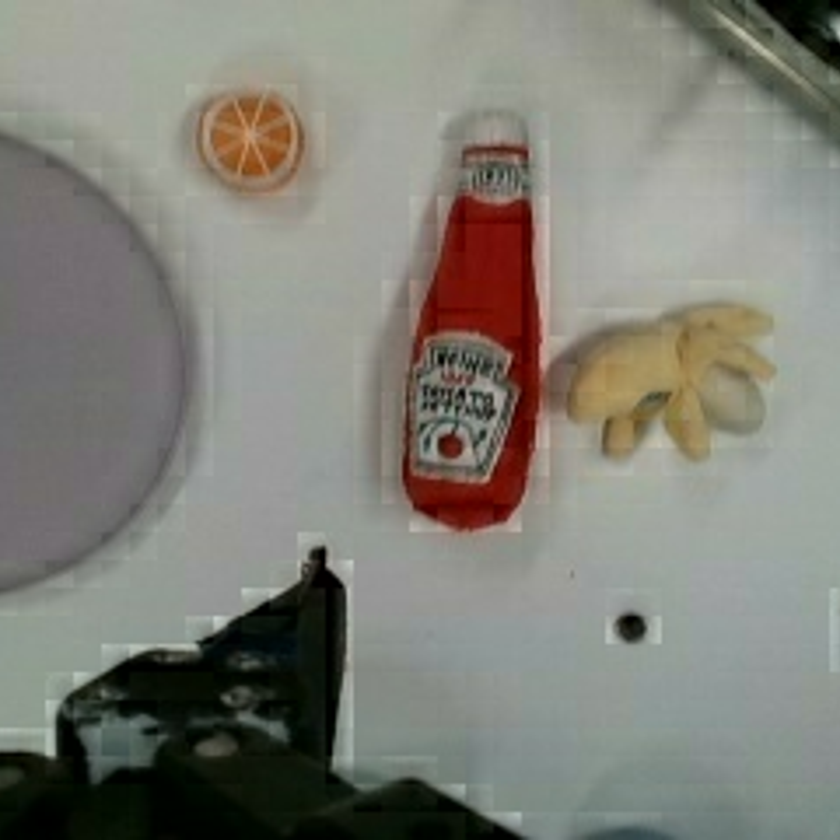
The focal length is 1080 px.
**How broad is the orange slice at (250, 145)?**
approximately 4.6 cm

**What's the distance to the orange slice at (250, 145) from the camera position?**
approximately 46.7 cm

